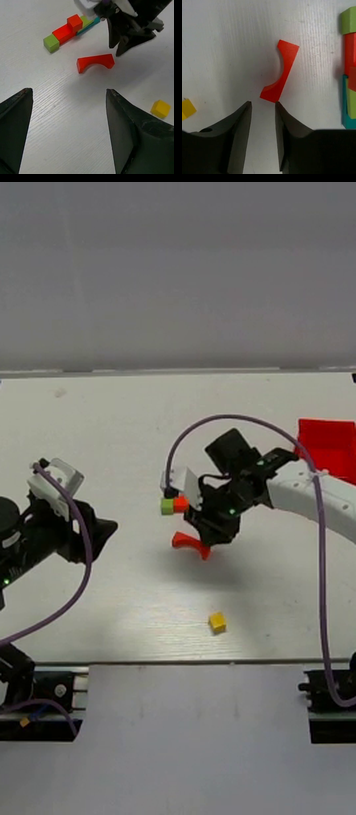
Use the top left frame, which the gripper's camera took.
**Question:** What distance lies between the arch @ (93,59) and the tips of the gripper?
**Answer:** 27.6 centimeters

